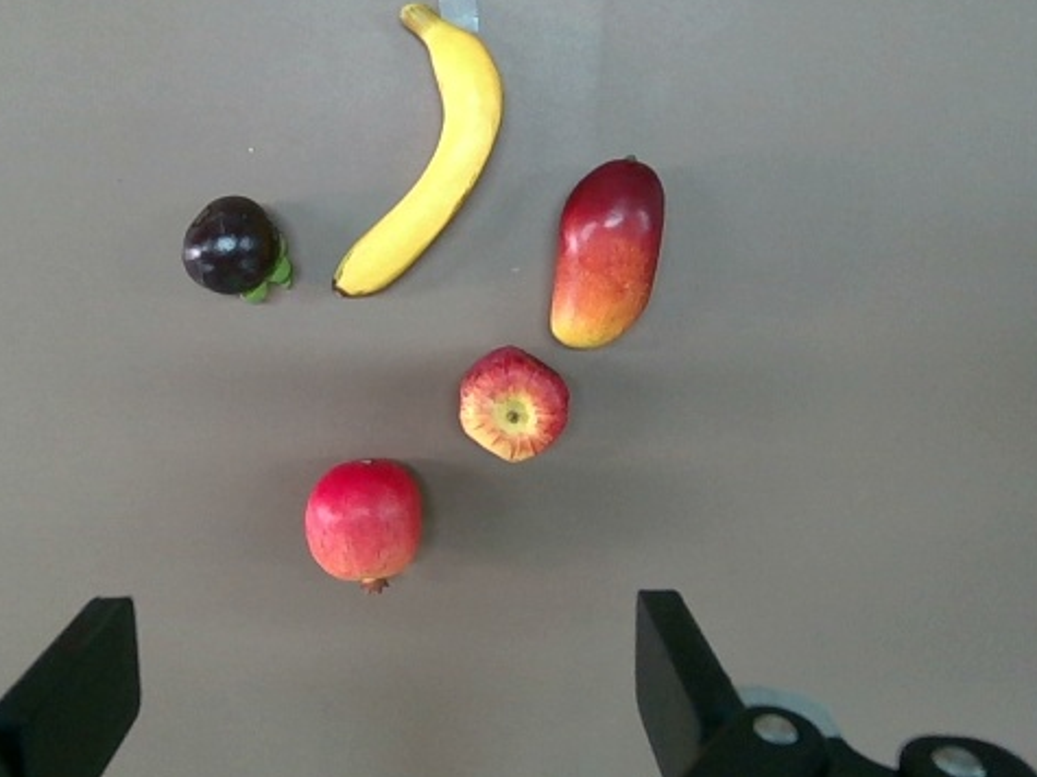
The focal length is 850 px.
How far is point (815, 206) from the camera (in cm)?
54.9
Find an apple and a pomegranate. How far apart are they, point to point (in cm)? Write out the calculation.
Apple: at (514, 398), depth: about 51.7 cm
Pomegranate: at (363, 522), depth: about 52.0 cm
Gap across the image: about 12.0 cm
Depth gap = 52.0 - 51.7 = 0.3 cm
Distance = sqrt(gap across the image^2 + depth gap^2) = sqrt(12.0^2 + 0.3^2) = 12.0 cm
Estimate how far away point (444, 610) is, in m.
0.600
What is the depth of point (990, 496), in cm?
57.1
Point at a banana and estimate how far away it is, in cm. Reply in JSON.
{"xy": [391, 245], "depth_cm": 52.8}
